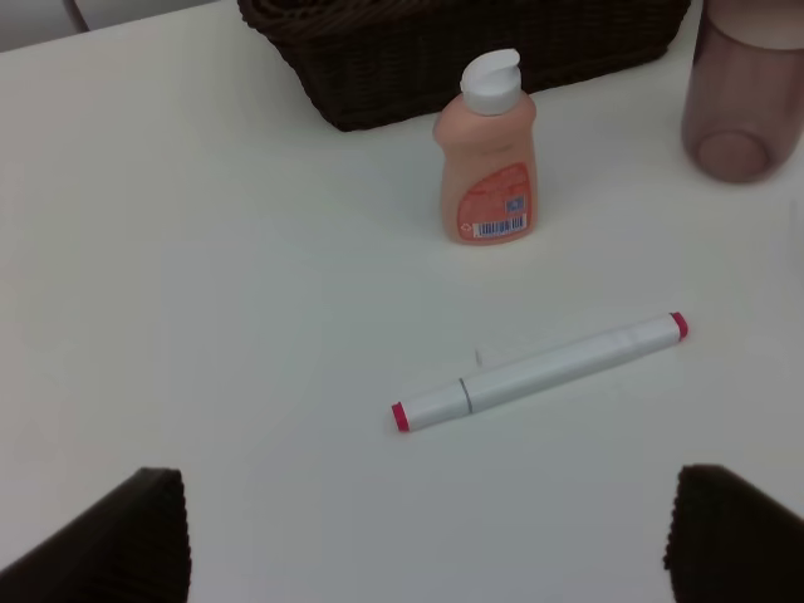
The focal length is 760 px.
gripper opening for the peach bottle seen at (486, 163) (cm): 4.8
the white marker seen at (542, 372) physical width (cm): 1.7
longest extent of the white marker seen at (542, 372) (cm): 15.6
